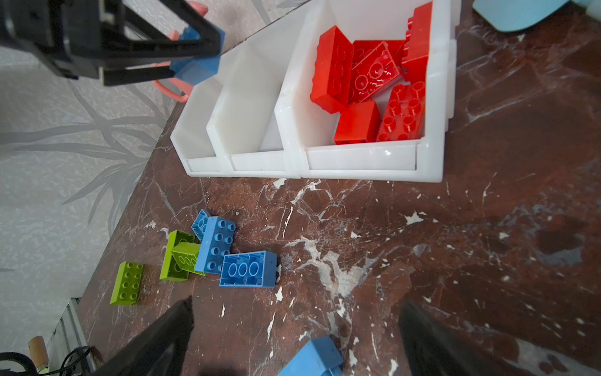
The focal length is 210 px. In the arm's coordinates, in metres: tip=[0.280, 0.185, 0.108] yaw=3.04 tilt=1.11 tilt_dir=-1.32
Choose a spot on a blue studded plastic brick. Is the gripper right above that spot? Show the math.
Blue studded plastic brick: at (249, 269)
Spot straight below the gripper: (363, 314)
Offset right in the image ≈ -0.105 m
Offset up in the image ≈ 0.040 m
Image right, in the arm's axes = (cos(yaw), sin(yaw)) = (cos(3.04), sin(3.04)) = (-0.995, 0.101)
Image up, in the arm's axes = (-sin(yaw), cos(yaw)) = (-0.101, -0.995)
Move = offset right * image right + offset up * image up = -0.105 * (-0.995, 0.101) + 0.040 * (-0.101, -0.995) = (0.100, -0.050) m
New position = tip + move = (0.280, 0.185) + (0.100, -0.050) = (0.380, 0.135) m
Distance to move = sqrt(0.100^2 + (-0.050)^2) = 0.112 m
Lined up (within 0.02 m)? 0.112 >= 0.02, so no
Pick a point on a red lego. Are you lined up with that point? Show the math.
Red lego: at (335, 47)
Spot straight below the gripper: (363, 314)
Offset right in the image ≈ 0.035 m, ignoring height (the point only appears left of the landing spot because of the viewpoint)
Offset up in the image ≈ 0.198 m
Image right, in the arm's axes = (cos(yaw), sin(yaw)) = (cos(3.04), sin(3.04)) = (-0.995, 0.101)
Image up, in the arm's axes = (-sin(yaw), cos(yaw)) = (-0.101, -0.995)
Move = offset right * image right + offset up * image up = 0.035 * (-0.995, 0.101) + 0.198 * (-0.101, -0.995) = (-0.055, -0.193) m
New position = tip + move = (0.280, 0.185) + (-0.055, -0.193) = (0.225, -0.008) m
Distance to move = sqrt((-0.055)^2 + (-0.193)^2) = 0.201 m
Lined up (within 0.02 m)? 0.201 >= 0.02, so no
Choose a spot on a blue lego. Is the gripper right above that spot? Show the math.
Blue lego: at (318, 359)
Spot straight below the gripper: (363, 314)
Offset right in the image ≈ -0.026 m
Offset up in the image ≈ -0.026 m
Image right, in the arm's axes = (cos(yaw), sin(yaw)) = (cos(3.04), sin(3.04)) = (-0.995, 0.101)
Image up, in the arm's axes = (-sin(yaw), cos(yaw)) = (-0.101, -0.995)
Move = offset right * image right + offset up * image up = -0.026 * (-0.995, 0.101) + (-0.026) * (-0.101, -0.995) = (0.028, 0.023) m
New position = tip + move = (0.280, 0.185) + (0.028, 0.023) = (0.308, 0.208) m
Distance to move = sqrt(0.028^2 + 0.023^2) = 0.036 m
Lined up (within 0.02 m)? 0.036 >= 0.02, so no
